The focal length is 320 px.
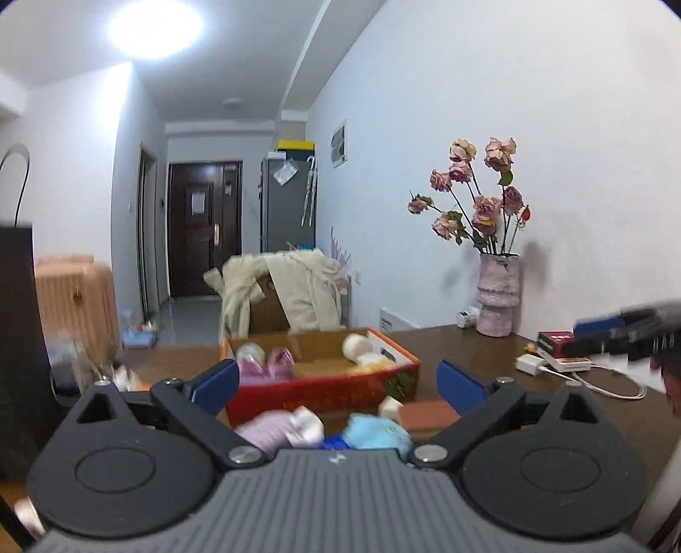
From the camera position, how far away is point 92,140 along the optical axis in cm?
196.3

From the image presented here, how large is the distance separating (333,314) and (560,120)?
43.03 inches

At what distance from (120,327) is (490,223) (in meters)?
2.933

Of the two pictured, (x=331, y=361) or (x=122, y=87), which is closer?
(x=331, y=361)

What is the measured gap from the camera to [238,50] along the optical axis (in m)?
2.169

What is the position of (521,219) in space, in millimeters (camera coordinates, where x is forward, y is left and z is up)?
(655, -432, 153)

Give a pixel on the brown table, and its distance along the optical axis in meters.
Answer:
(490, 353), 0.709 meters

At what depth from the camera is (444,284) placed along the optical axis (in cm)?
122.7

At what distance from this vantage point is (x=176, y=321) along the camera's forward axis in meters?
3.333

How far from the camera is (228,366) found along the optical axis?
4.97 inches

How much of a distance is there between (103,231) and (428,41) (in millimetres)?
2749

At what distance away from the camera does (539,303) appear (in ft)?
2.519

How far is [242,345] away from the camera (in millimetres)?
632

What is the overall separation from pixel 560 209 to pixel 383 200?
3.705 feet

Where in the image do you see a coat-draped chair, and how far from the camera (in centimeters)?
(290, 294), 129.6 centimeters

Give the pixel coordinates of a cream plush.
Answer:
[358, 347]

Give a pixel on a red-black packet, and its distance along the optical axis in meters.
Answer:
(553, 340), 0.593 meters

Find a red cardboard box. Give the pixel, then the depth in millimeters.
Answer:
(324, 394), 468 millimeters

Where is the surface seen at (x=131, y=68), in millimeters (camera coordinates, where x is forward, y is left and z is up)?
(1972, 1958, 2031)

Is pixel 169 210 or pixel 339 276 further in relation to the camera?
pixel 169 210

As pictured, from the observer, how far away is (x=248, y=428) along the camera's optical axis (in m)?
0.367

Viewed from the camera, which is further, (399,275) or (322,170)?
(322,170)
